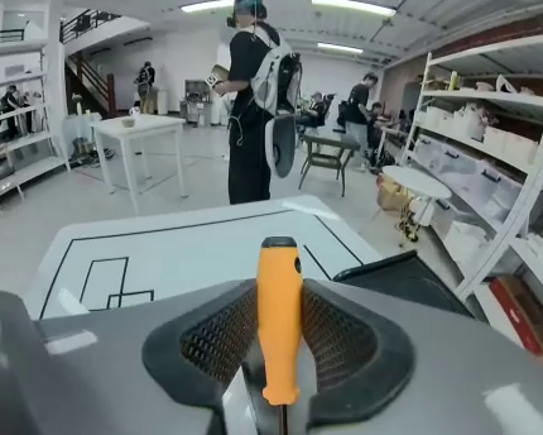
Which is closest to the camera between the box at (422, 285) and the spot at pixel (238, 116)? It's the box at (422, 285).
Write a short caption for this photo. A gripper holds a handled tool above a table in a busy workshop where several people are working.
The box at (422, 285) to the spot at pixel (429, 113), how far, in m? Looks like 2.66 m.
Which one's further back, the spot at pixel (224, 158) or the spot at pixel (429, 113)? the spot at pixel (224, 158)
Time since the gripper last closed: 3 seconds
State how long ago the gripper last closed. 3 seconds ago
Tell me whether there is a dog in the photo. No, there isn't.
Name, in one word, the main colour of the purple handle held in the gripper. Orange
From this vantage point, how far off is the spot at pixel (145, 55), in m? I'd estimate 3.81 m.
